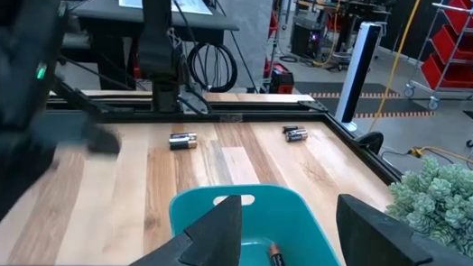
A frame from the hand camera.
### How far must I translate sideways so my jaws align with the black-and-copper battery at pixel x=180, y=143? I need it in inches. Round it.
6 inches to the left

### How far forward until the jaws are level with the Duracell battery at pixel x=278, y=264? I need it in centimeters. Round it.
17 centimeters

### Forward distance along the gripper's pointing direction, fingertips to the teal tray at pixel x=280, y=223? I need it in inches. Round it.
8 inches

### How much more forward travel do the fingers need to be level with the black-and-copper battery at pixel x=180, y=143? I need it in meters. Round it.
0.41 meters

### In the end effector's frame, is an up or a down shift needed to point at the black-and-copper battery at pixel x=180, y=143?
down

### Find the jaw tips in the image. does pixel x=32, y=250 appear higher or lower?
lower

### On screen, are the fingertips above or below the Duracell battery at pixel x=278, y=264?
above

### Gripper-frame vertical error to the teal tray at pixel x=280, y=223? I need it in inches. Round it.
5 inches down

